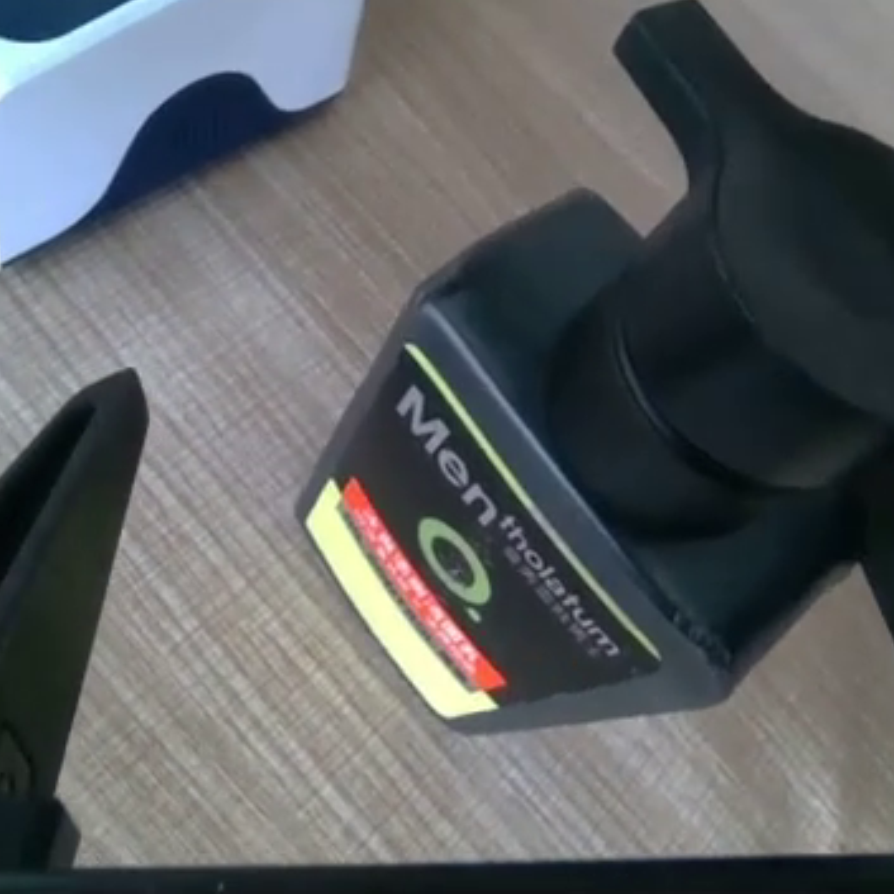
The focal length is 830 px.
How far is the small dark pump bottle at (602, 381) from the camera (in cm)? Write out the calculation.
Real span ≈ 6.3 cm
Edge pixels: (455, 264), (839, 569)
Span in pixels = sqrt((839 - 455)^2 + (569 - 264)^2) = 490 px
Distance from the camera = focal length * real span / span in pixels = 830 * 6.3 / 490 = 10.7 cm
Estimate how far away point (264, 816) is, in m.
0.166
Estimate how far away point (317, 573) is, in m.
0.186
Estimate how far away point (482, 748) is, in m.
0.183
